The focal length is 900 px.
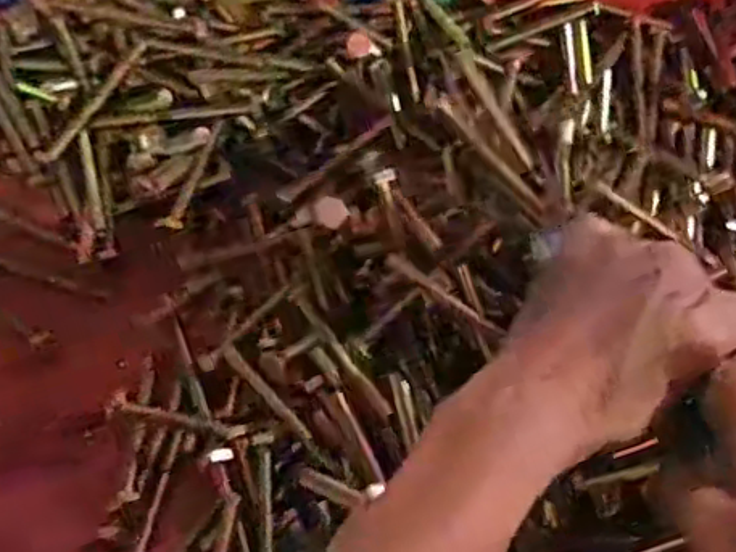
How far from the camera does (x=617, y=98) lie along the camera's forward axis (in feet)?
2.038

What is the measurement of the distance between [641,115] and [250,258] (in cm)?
28.3

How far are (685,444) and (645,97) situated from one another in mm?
348

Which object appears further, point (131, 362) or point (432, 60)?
point (432, 60)

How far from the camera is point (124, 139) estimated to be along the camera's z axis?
2.014ft

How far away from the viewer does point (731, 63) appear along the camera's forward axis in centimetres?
60.1

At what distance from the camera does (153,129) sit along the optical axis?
1.975 feet

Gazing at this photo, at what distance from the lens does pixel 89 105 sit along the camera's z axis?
0.636 meters

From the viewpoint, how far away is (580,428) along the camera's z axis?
1.018 ft

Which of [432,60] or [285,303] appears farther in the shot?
[432,60]

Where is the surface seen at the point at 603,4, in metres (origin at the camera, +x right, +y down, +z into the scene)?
(0.170, -0.196, 0.640)

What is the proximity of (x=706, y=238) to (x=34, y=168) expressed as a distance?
0.426 m

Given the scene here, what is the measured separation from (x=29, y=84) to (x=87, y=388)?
244 mm

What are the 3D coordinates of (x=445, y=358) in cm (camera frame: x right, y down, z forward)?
(4.3, 4.4, 48.4)

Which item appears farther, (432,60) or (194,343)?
(432,60)

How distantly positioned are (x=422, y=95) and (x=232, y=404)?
26.3 centimetres

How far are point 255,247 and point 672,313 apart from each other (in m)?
0.291

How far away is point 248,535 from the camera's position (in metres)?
0.442

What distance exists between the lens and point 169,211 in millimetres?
577

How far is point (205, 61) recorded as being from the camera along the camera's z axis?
0.643 meters

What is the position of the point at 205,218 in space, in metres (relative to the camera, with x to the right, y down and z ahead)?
(-0.095, -0.034, 0.572)
